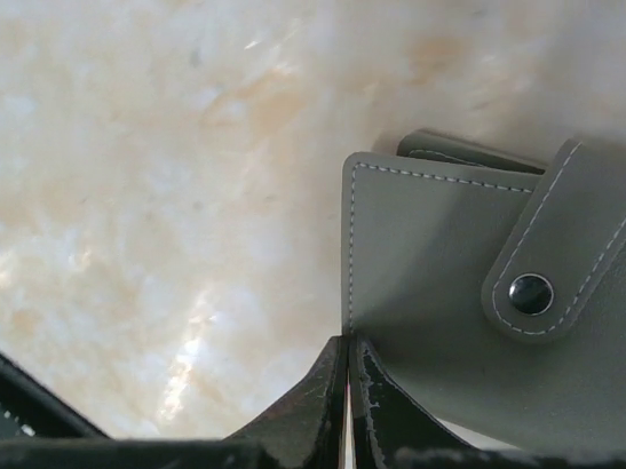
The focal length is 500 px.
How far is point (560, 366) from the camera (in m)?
0.123
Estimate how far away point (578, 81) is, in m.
0.113
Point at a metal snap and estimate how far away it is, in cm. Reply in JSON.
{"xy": [529, 292], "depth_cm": 11.8}
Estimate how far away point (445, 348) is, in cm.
13.3
